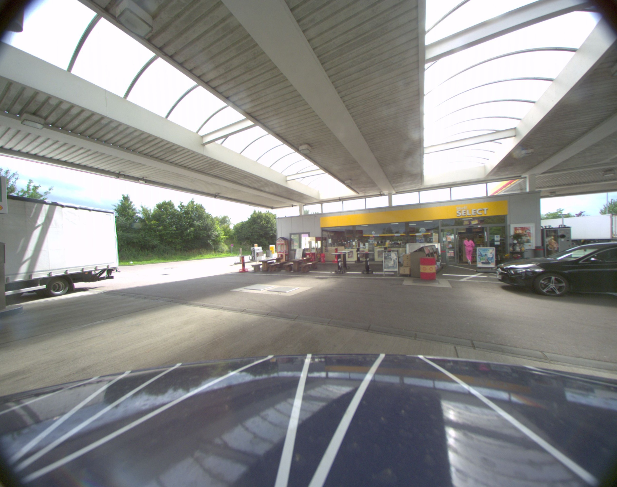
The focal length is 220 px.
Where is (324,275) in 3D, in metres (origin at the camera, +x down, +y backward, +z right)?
(1.68, -12.19, 0.81)

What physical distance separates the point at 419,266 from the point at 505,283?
9.52 feet

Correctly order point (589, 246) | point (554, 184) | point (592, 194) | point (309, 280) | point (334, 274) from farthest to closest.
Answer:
point (589, 246) > point (592, 194) > point (554, 184) > point (334, 274) > point (309, 280)

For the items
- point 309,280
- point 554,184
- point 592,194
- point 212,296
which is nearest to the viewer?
point 212,296

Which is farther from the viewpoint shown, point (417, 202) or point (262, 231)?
point (262, 231)

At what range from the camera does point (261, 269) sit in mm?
15729

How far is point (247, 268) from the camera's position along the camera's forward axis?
1717 cm

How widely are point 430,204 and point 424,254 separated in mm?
5677

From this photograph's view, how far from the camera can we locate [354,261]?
16398 mm

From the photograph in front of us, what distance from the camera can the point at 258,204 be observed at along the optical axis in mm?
17864

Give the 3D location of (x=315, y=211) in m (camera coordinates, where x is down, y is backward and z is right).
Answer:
(-10.46, -65.58, 1.75)

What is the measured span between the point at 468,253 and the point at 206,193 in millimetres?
16352

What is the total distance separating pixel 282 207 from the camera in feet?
64.4

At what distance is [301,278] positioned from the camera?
11727 mm

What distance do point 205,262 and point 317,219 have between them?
16.0 m

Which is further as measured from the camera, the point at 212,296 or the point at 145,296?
the point at 145,296

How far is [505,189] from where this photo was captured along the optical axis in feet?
47.6

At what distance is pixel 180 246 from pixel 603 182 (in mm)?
40376

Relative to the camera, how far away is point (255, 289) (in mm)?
8590

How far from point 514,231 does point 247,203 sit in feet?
56.6

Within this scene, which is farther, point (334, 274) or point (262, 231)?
point (262, 231)

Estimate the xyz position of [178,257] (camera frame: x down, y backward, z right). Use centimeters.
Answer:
(156, -2806, -1705)

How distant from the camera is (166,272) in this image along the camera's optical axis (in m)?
18.1
